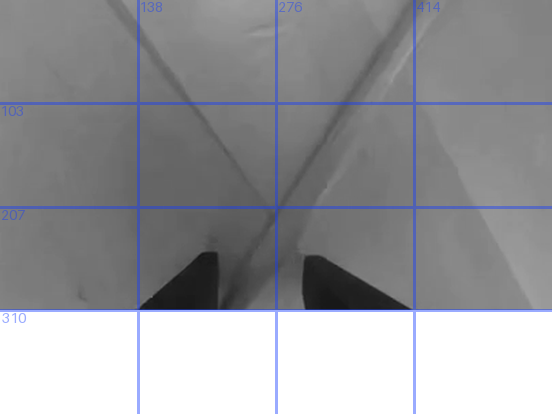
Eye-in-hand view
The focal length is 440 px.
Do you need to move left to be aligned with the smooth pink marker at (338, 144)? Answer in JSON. {"estimate": false}
